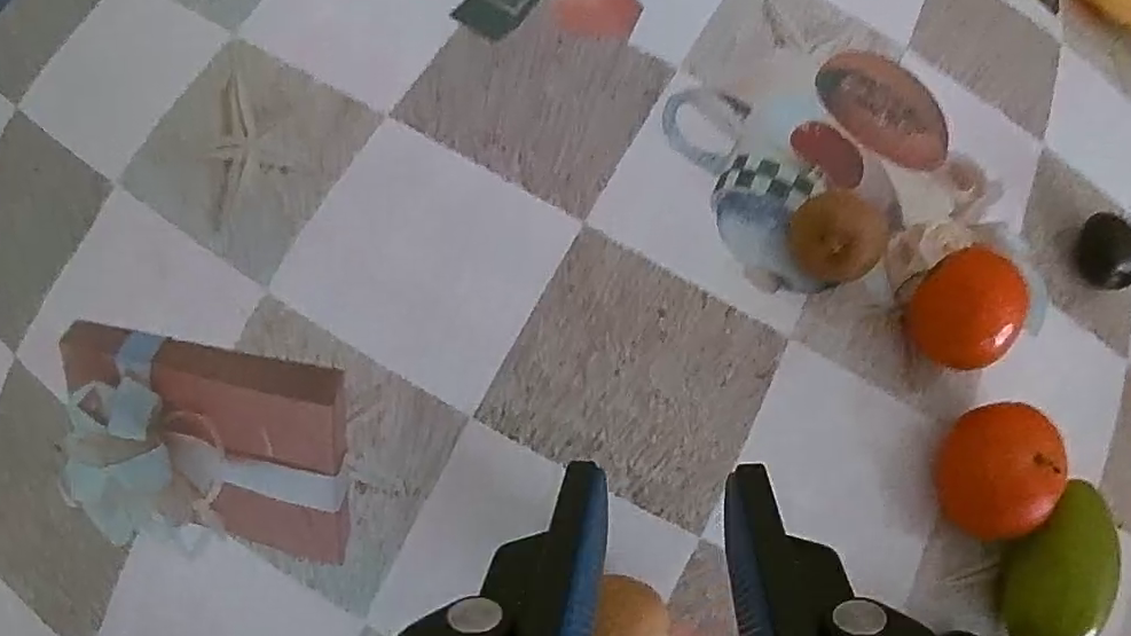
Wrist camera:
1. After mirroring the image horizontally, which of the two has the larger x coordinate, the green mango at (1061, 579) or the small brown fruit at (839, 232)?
The small brown fruit.
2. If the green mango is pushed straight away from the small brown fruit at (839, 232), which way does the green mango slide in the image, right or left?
Right.
